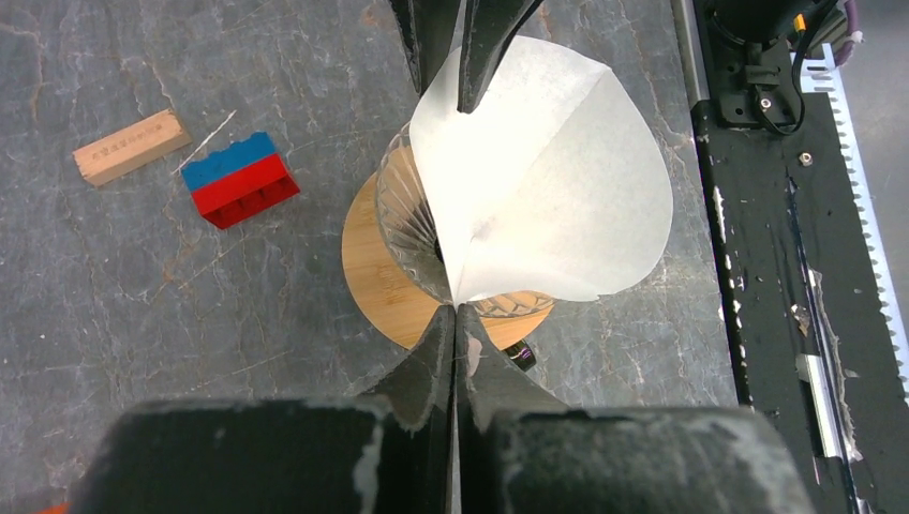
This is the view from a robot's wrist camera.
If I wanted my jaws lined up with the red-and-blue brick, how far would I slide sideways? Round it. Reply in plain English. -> To line the gripper up with the red-and-blue brick, it needs to move 15 centimetres left.
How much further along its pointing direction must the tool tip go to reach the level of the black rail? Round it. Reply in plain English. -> The approach depth from the fingertips to the black rail is about 17 centimetres.
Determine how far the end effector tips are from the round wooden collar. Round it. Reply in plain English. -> The round wooden collar sits 10 centimetres from the gripper's fingertips.
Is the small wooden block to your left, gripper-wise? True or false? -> true
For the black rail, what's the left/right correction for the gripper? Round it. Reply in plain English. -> The TCP must translate sideways to align with the black rail, by 26 centimetres right.
